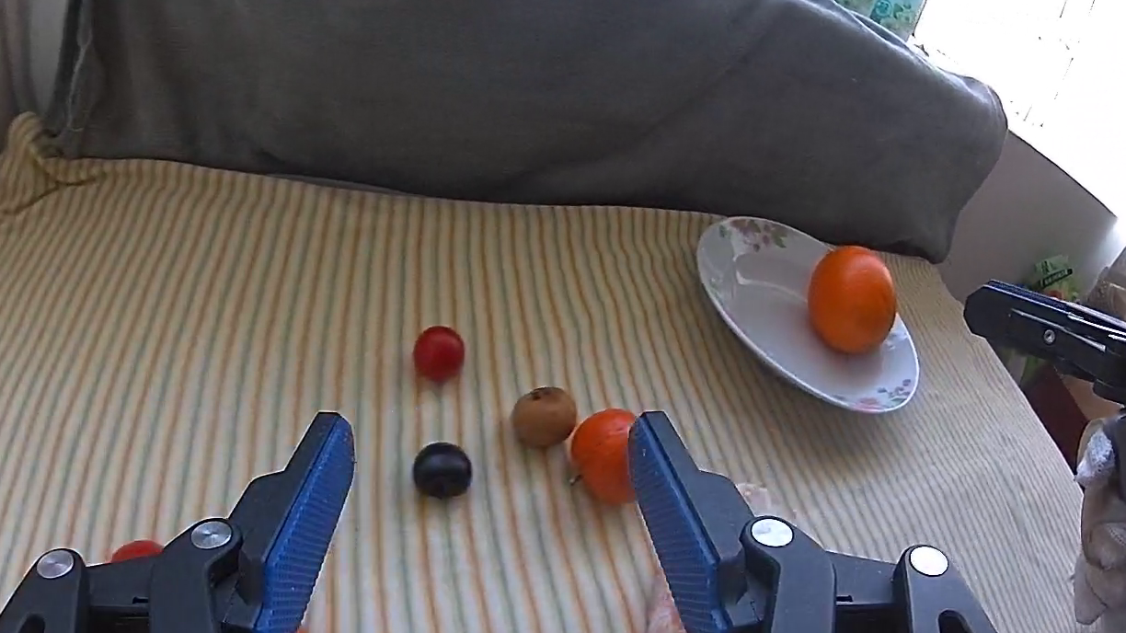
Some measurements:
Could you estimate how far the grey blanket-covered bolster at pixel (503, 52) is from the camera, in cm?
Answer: 30.1 cm.
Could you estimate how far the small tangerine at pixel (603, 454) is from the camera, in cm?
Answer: 21.5 cm.
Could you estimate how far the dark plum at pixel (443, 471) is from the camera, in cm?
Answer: 21.1 cm.
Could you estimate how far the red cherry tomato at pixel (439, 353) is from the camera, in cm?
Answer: 25.5 cm.
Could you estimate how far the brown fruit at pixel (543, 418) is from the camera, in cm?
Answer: 23.4 cm.
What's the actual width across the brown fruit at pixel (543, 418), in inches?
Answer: 1.1 in.
